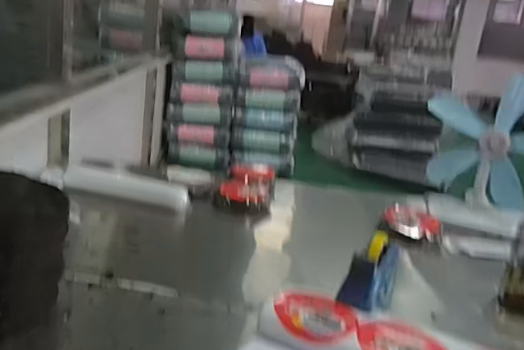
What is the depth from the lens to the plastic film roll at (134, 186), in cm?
140.4
